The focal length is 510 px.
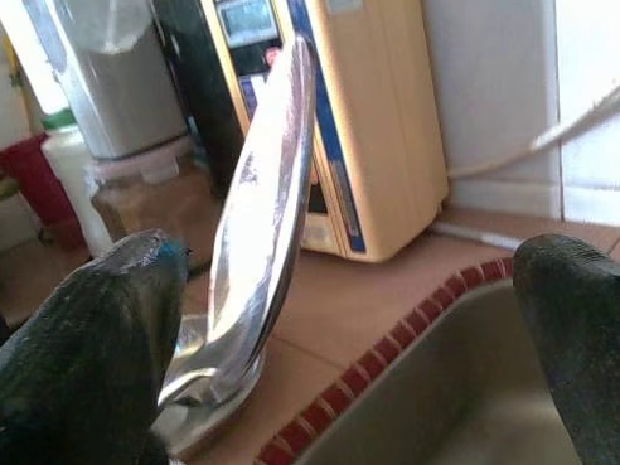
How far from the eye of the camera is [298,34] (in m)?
0.39

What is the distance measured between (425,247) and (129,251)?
17.42 inches

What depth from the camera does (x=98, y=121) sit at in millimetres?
531

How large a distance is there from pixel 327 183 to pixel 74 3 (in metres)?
0.30

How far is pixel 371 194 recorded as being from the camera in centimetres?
43.1

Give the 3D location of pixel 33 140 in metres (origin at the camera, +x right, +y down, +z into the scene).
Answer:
(-0.379, -0.126, 0.701)

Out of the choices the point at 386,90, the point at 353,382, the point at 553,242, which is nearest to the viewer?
the point at 553,242

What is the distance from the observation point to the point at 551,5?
406 mm

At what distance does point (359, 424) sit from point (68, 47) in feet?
1.47

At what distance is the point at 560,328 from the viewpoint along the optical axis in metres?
0.08

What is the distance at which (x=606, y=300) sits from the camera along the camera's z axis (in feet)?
0.23

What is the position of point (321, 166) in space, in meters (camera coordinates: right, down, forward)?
(0.010, -0.057, 0.439)

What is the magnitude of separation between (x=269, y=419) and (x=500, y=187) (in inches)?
12.89

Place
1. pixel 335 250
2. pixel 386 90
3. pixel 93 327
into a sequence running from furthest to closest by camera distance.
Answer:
pixel 335 250
pixel 386 90
pixel 93 327

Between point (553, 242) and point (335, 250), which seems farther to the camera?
point (335, 250)

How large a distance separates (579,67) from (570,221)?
5.69 inches

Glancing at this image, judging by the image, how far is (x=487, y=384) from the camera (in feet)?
1.50

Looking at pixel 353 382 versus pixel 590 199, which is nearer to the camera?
pixel 353 382

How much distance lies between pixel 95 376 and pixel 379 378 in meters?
0.33

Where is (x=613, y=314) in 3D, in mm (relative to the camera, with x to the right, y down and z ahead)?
(42, 11, 68)

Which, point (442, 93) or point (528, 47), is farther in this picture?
point (442, 93)

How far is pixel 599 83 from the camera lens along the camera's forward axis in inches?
15.88

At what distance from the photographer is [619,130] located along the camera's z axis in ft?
1.33
